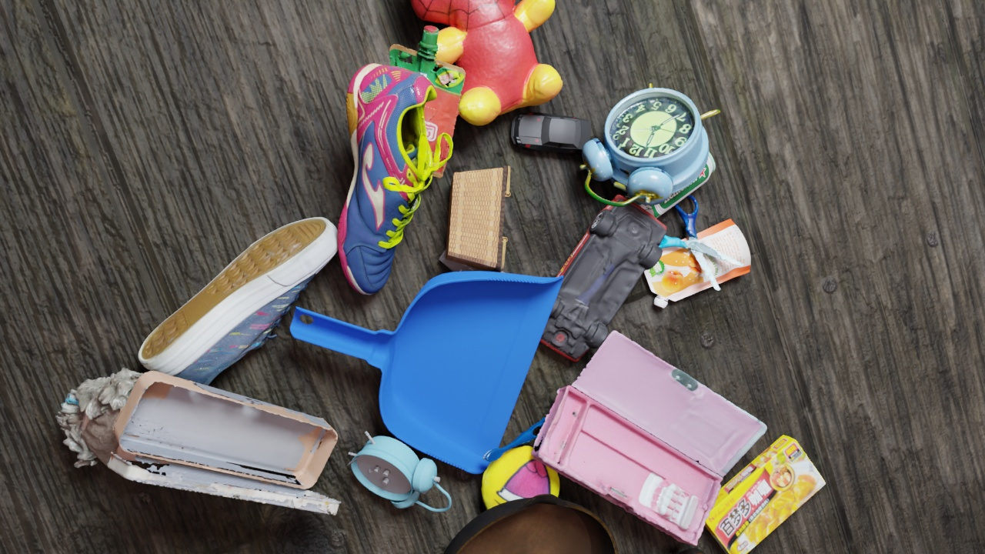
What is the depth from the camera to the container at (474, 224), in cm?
77.0
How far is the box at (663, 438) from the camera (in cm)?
81.6
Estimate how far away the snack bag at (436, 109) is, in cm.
72.7
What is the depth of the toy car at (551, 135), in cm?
79.7
